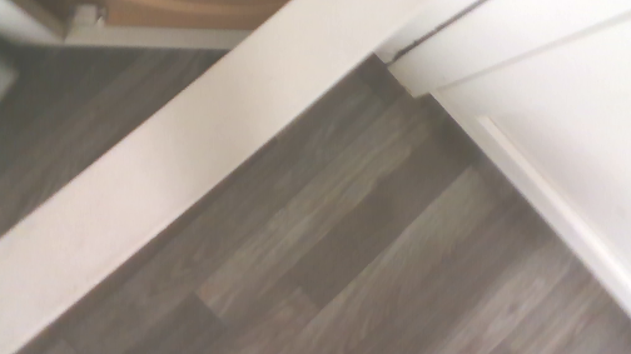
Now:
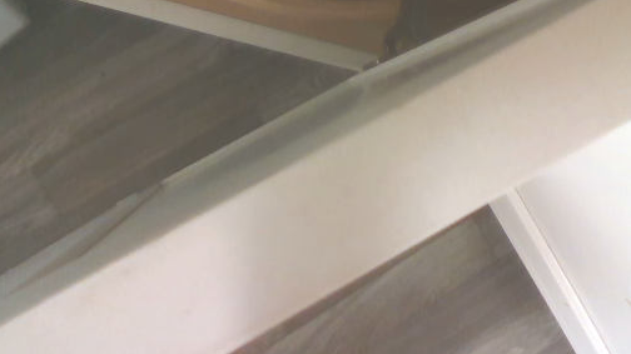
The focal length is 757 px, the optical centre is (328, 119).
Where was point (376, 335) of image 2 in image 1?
[402, 294]
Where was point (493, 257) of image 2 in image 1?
[498, 198]
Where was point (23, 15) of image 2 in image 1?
[10, 70]
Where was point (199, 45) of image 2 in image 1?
[179, 61]
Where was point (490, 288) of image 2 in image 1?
[500, 228]
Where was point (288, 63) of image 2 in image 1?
hidden
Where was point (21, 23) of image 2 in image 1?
[11, 77]
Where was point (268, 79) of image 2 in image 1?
hidden
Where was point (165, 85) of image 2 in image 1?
[157, 105]
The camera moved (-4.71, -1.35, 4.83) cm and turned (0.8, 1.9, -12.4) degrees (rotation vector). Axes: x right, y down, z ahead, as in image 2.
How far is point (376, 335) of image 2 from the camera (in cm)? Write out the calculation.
In image 1: (402, 294)
Lens distortion: small
Without the rotation = (402, 294) rotated by (-0.8, -1.9, 12.4) degrees = (337, 314)
Parallax in x = 337 - 376 = -39 px
Pixels from centre = 337 - 328 = 9 px
Depth = (focal length * move right - pixels from centre * move ahead) / parallax = (757 * (-4.71) - 9 * 4.83) / (-39) = (-3565.47 - 43.47) / (-39) = -3608.94 / (-39) = 92.5 cm
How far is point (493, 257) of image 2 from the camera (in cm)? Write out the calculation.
In image 1: (498, 198)
Lens distortion: small
Without the rotation = (498, 198) rotated by (-0.8, -1.9, 12.4) degrees = (450, 240)
Parallax in x = 450 - 493 = -43 px
Pixels from centre = 450 - 328 = 122 px
Depth = (focal length * move right - pixels from centre * move ahead) / parallax = (757 * (-4.71) - 122 * 4.83) / (-43) = (-3565.47 - 589.26) / (-43) = -4154.73 / (-43) = 96.6 cm
